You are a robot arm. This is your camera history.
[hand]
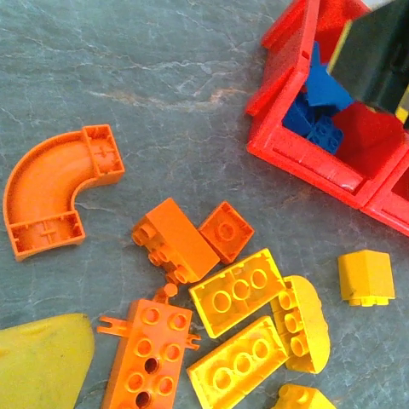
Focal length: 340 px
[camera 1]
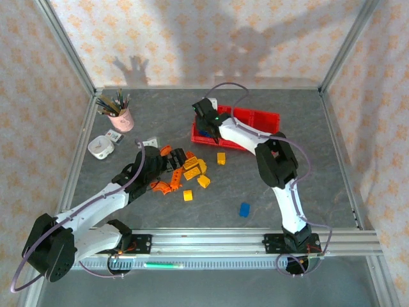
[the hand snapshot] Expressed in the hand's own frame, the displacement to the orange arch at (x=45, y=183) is 11.3 cm left, 0.5 cm up and 9.5 cm forward.
